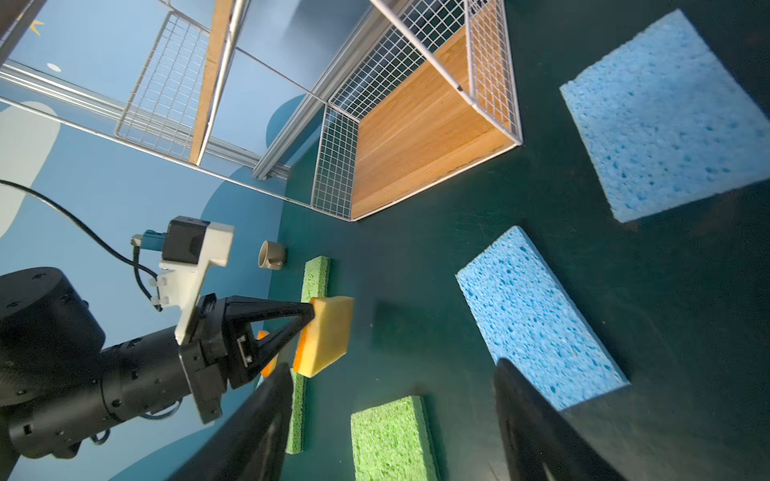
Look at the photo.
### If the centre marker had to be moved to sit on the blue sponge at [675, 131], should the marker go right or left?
right

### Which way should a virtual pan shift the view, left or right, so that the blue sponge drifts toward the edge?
left

